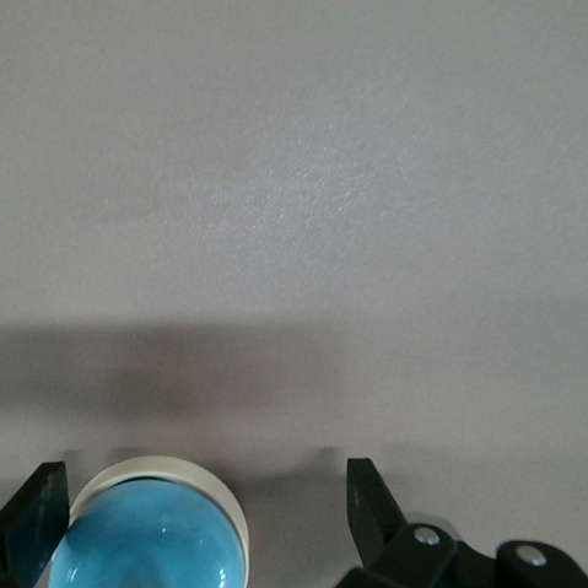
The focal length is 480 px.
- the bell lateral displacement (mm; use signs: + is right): -12
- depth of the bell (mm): 132
